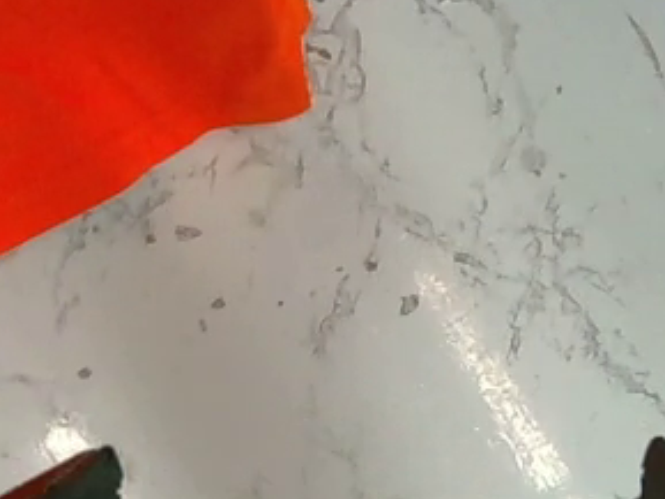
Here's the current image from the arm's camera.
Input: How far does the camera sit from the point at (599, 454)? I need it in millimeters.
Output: Depth: 421 millimeters.
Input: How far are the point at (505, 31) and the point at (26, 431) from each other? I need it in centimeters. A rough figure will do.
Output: That's roughly 28 centimeters.
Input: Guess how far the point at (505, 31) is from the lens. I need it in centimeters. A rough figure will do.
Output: Roughly 44 centimeters.
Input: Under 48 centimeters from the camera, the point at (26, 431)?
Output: Yes
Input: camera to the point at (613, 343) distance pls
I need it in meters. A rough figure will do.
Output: About 0.43 meters from the camera.
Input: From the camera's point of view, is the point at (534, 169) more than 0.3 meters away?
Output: Yes
